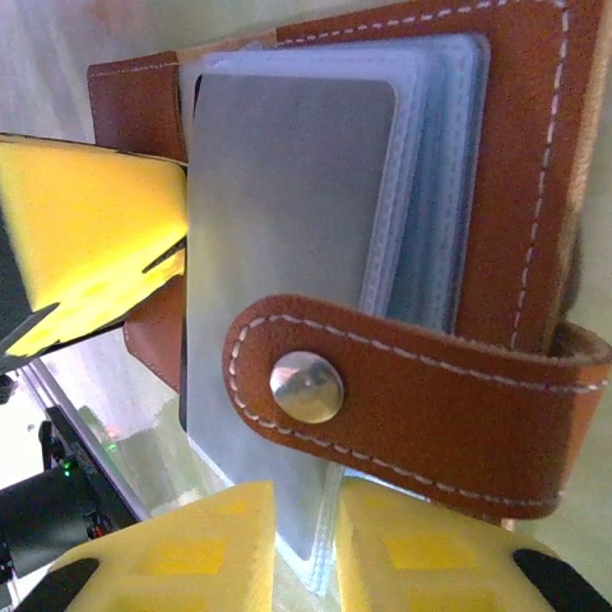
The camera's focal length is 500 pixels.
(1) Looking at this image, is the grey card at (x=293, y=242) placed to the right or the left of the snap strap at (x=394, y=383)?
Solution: left
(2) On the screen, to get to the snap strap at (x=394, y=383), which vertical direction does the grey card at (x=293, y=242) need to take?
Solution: down
